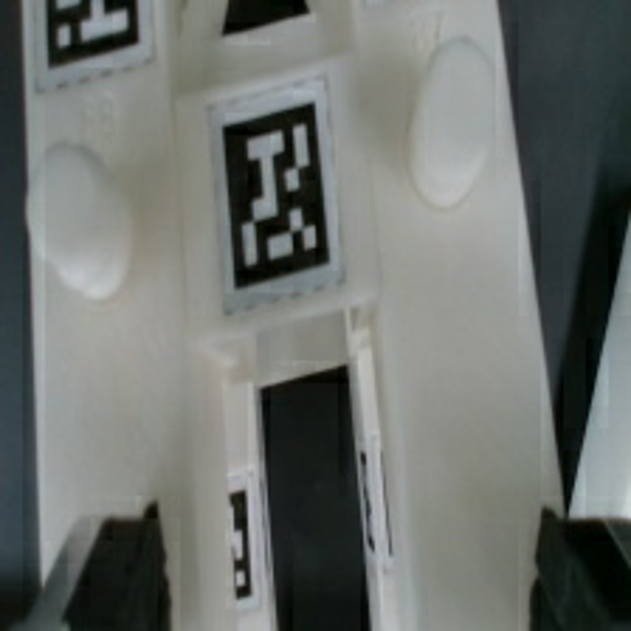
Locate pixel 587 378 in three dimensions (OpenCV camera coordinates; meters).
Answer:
(0.130, 0.019, 0.217)

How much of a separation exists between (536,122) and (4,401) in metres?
0.240

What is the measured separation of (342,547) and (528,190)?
0.428 ft

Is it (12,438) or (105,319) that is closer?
(105,319)

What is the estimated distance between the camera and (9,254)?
183mm

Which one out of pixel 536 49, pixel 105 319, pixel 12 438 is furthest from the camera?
pixel 12 438

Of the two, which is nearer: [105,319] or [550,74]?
[105,319]

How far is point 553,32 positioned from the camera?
0.586 feet

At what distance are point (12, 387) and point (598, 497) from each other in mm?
271

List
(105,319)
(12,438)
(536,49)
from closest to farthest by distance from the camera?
(105,319) < (536,49) < (12,438)

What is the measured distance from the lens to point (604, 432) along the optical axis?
0.211 metres

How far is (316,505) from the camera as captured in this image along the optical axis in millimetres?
221

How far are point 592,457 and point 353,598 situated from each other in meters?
0.125

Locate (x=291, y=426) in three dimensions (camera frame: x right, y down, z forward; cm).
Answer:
(-1.4, 3.1, 21.1)

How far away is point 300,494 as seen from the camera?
0.219 metres

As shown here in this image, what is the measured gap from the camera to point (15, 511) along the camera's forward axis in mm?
211

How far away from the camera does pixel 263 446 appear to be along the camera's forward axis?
0.695ft

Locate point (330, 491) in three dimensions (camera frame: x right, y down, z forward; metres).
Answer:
(0.005, 0.050, 0.220)

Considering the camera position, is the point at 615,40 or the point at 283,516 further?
the point at 283,516

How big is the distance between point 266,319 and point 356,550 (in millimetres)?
150

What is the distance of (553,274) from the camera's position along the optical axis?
0.665 ft

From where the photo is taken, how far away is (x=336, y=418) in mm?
212

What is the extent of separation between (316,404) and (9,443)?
0.140 metres
